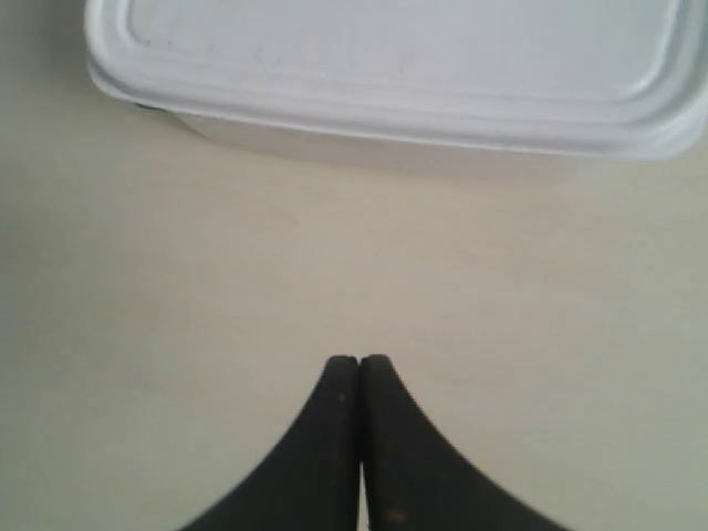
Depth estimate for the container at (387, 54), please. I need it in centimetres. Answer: 15.1
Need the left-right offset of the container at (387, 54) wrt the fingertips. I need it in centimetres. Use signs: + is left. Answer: -0.9
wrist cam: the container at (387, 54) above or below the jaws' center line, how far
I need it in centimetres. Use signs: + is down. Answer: -7.0
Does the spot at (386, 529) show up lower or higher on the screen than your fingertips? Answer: lower
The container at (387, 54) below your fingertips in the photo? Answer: no
